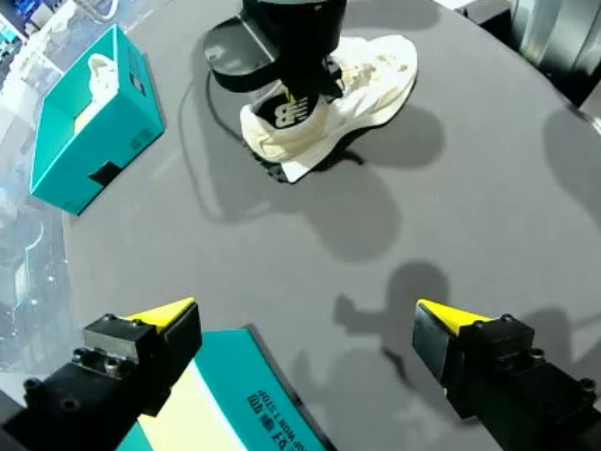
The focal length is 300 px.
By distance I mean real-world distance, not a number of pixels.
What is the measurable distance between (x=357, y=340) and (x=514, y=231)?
0.240 metres

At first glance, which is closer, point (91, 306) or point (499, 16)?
point (91, 306)

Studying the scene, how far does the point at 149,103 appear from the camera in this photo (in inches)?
19.91

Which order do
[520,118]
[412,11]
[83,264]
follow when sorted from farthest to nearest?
[83,264] > [412,11] > [520,118]

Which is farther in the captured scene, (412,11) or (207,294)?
(412,11)

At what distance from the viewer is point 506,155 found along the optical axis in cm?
33.0

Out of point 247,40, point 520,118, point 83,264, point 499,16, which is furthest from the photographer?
point 499,16

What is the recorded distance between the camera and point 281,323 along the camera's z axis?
363 mm

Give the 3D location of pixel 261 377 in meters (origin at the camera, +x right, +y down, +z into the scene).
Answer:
(-0.047, 0.178, 0.316)

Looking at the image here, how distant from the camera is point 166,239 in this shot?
44.7 cm

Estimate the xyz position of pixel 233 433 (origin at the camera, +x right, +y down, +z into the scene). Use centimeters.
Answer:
(-6.0, 17.9, 20.5)

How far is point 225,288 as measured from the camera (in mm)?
396

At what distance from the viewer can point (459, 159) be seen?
350 mm

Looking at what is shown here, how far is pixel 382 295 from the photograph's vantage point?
0.338m

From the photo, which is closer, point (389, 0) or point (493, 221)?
point (493, 221)

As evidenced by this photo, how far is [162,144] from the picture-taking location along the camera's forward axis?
51.0cm

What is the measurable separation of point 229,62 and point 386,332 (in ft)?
1.055

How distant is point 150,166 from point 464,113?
1.775ft

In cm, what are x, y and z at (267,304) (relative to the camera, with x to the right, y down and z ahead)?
(-4.3, 10.2, 37.4)

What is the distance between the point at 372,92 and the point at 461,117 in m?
0.140

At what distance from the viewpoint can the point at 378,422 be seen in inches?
11.66

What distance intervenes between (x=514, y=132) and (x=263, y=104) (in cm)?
35.5

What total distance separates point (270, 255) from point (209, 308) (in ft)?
0.387
